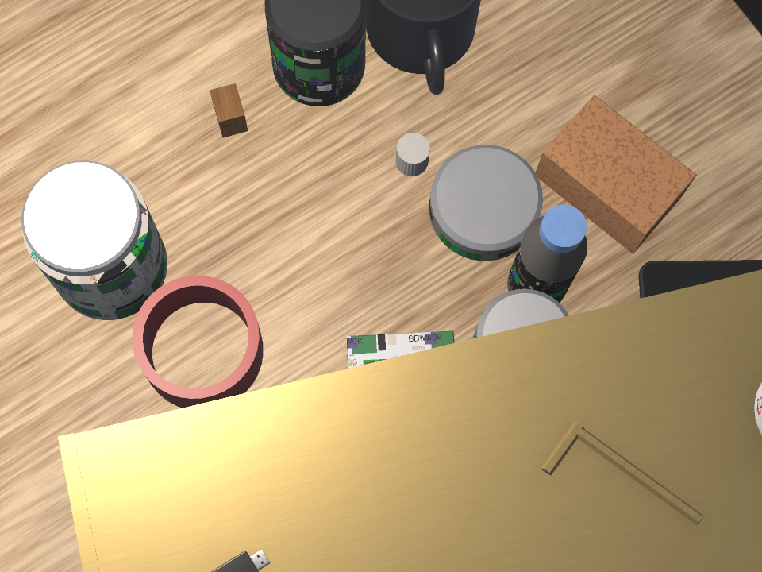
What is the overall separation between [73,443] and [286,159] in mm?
438

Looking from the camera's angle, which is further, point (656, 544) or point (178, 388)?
point (178, 388)

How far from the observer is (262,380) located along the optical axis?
103.1cm

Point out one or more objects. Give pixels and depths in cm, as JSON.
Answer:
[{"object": "cap", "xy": [413, 154], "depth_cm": 105.2}, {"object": "can", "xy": [317, 48], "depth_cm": 98.8}]

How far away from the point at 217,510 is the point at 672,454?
229 mm

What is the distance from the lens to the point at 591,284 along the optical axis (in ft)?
3.465

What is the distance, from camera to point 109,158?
1077mm

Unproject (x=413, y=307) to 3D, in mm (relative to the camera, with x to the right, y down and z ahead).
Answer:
(25, 16, 1049)

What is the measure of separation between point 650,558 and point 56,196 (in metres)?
0.478

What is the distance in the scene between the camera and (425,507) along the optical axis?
683mm

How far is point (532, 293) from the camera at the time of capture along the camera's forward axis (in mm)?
927

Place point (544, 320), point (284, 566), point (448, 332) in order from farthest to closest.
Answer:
point (448, 332) > point (544, 320) > point (284, 566)

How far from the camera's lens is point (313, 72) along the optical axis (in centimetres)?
102.6

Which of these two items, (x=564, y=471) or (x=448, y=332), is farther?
(x=448, y=332)

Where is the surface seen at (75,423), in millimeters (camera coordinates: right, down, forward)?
(-226, 102, 1020)

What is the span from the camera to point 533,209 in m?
1.035

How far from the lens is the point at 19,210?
1064 mm

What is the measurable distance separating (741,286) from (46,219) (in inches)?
18.44
